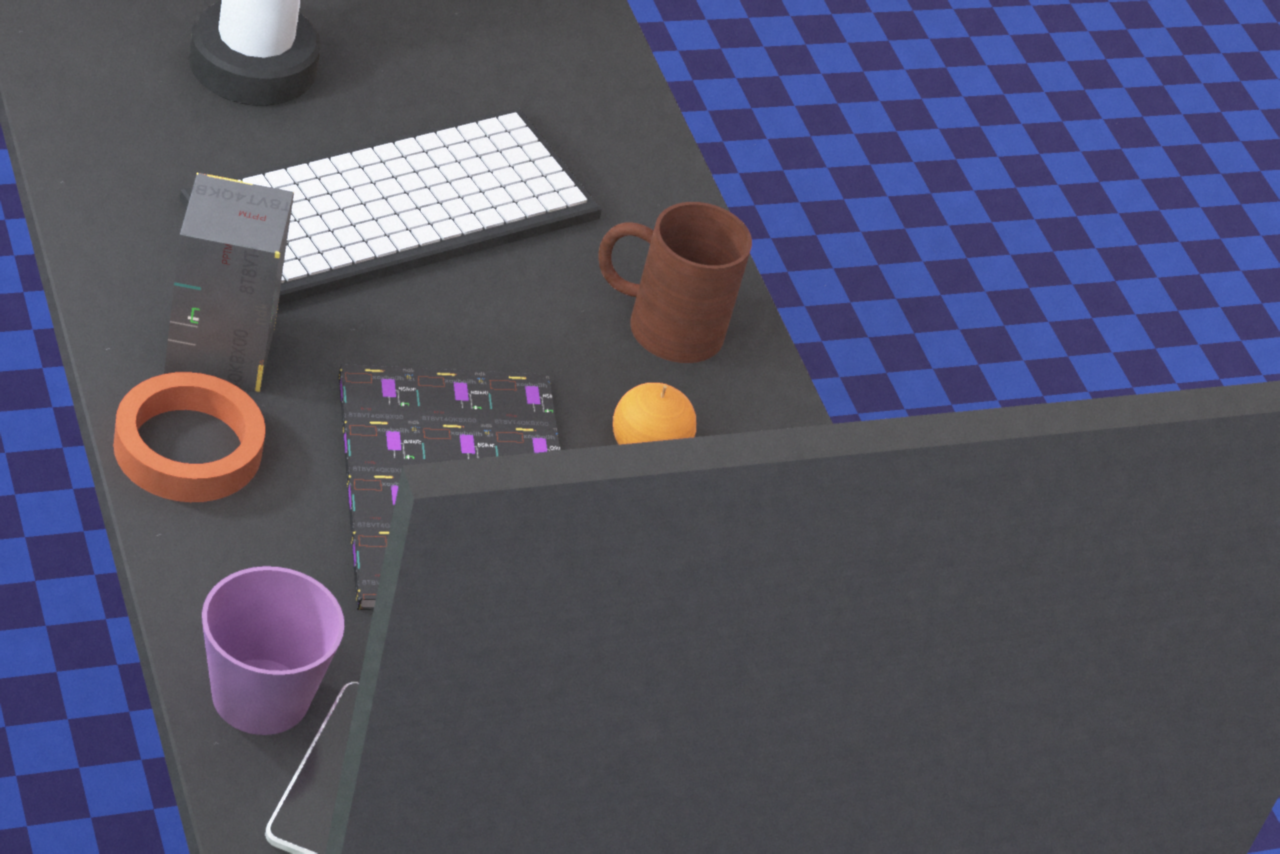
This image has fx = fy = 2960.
Tell me the distance from the viewpoint to the box near column 228, row 280.
Answer:
Roughly 2.05 metres from the viewpoint.
Depth order question: does the point at column 752, row 226 come after the mug near column 683, row 279 going away from the camera? Yes or no?
Answer:
Yes.
How far from the camera would you say the point at column 234, row 360 is?
Answer:
That's 2.10 metres.
Tell me how far into the scene the cup near column 271, row 639 sits, measured from the camera.
Answer:
Looks like 1.93 metres.
For the point at column 631, row 402 and the point at column 1092, row 761, how much farther from the camera is the first?
Answer:
Something like 0.51 metres.
Could you work out the distance between the cup near column 271, row 639 and the box near column 228, row 280?
Answer:
That's roughly 0.27 metres.
